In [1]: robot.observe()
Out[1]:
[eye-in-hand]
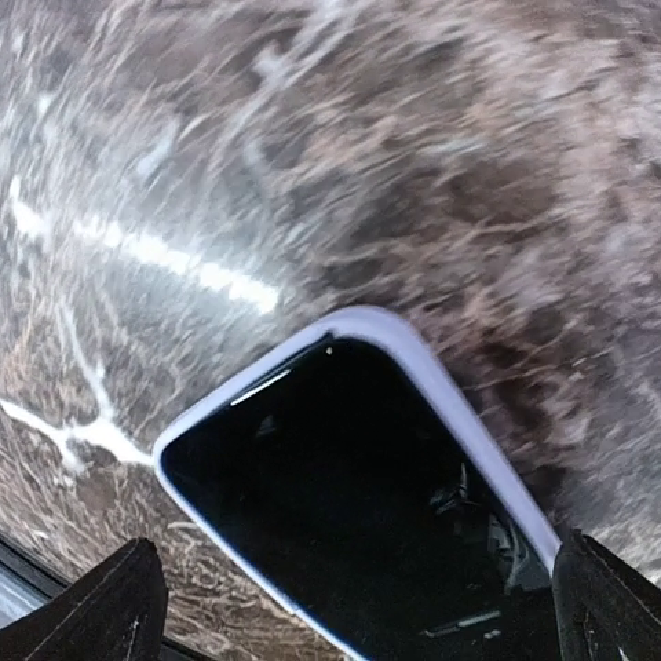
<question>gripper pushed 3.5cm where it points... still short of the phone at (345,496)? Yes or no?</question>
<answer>No.</answer>
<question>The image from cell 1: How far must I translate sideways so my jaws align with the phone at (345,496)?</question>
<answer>Left by 0.4cm.</answer>
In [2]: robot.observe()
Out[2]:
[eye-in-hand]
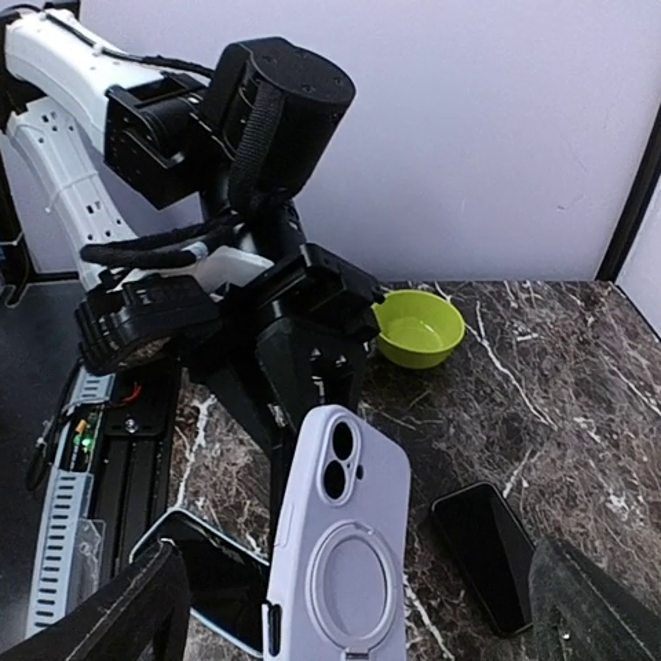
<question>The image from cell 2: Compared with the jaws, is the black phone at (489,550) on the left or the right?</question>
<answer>Right.</answer>
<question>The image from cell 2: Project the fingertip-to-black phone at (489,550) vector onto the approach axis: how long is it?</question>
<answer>Approx. 20.1cm.</answer>
